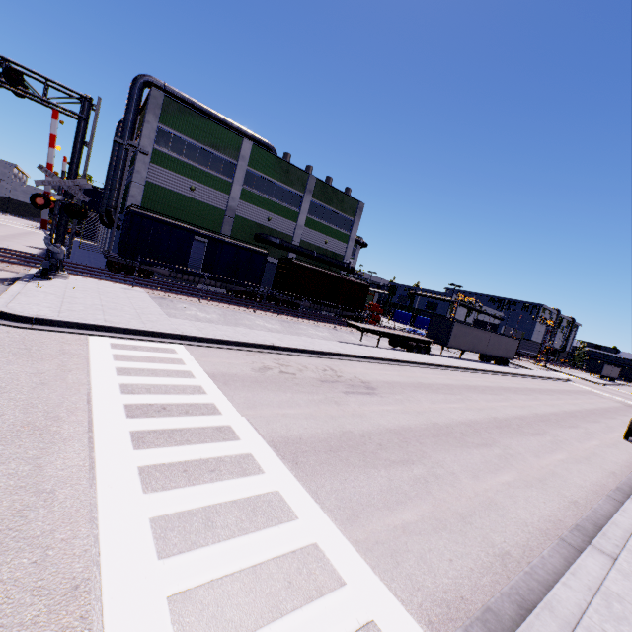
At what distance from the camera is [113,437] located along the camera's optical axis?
17.1ft

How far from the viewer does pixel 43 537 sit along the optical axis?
3.31 m

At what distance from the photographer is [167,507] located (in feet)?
13.5

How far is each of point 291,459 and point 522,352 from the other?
8125 cm

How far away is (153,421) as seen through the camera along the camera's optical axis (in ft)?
19.8

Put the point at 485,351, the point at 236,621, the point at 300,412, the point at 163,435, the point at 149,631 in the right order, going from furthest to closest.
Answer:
the point at 485,351
the point at 300,412
the point at 163,435
the point at 236,621
the point at 149,631

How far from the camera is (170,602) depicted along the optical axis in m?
3.02

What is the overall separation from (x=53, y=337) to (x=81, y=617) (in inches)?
330

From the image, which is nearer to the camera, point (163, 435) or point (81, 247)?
point (163, 435)

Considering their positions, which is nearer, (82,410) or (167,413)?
(82,410)

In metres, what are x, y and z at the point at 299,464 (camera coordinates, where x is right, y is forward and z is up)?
(-0.30, 5.91, -2.78)

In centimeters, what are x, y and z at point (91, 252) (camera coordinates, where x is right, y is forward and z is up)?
(-2730, 3841, 774)

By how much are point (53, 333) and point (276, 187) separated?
92.7ft

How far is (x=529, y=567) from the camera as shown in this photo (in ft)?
15.5

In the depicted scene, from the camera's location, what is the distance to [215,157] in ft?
96.2

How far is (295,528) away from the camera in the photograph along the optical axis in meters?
4.35

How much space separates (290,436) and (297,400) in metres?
2.25

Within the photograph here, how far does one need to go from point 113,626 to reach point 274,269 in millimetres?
33892

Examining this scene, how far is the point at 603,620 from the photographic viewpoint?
12.7ft

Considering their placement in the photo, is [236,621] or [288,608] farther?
[288,608]

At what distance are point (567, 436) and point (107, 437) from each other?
54.0 ft

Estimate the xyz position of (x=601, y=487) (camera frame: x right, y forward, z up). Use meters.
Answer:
(7.97, 8.81, -4.78)

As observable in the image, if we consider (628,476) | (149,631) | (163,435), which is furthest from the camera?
(628,476)
